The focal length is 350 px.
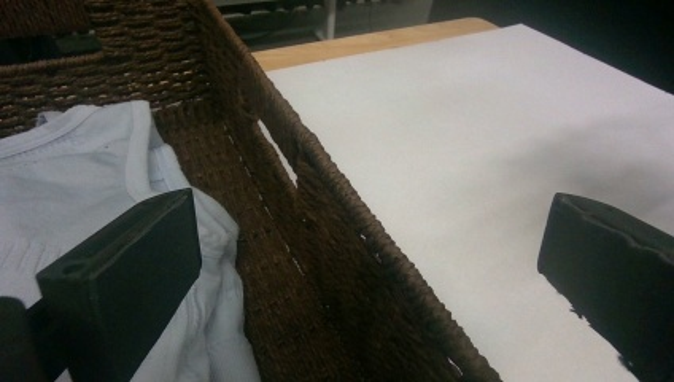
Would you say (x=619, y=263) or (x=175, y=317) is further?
(x=175, y=317)

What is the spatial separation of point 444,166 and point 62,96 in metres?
0.348

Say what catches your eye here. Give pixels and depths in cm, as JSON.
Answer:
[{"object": "cloth", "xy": [72, 183], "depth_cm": 20.1}]

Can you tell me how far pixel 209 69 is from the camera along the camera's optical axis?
329 mm

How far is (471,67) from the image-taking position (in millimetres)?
478

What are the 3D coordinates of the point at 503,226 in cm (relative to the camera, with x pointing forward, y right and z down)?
(28.4, 13.9, 3.0)

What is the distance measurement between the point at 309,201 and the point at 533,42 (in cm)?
57.1

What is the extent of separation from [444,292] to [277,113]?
165 millimetres

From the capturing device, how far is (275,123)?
0.181m

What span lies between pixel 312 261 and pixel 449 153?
0.204 m

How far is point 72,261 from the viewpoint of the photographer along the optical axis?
0.188 ft

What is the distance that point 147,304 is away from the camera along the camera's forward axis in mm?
67

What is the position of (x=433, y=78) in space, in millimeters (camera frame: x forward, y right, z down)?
(448, 127, -146)

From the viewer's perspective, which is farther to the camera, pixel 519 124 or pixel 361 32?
pixel 361 32

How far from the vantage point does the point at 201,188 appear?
281 mm

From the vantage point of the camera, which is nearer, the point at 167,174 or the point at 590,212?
the point at 590,212

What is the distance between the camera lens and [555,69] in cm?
49.7

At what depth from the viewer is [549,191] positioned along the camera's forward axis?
318 mm
